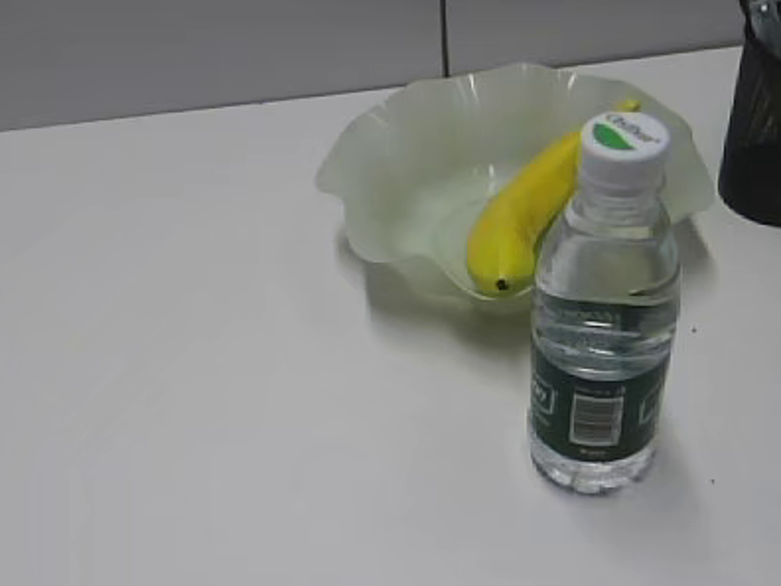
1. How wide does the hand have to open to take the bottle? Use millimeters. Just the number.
53
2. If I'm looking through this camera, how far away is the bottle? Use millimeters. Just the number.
349
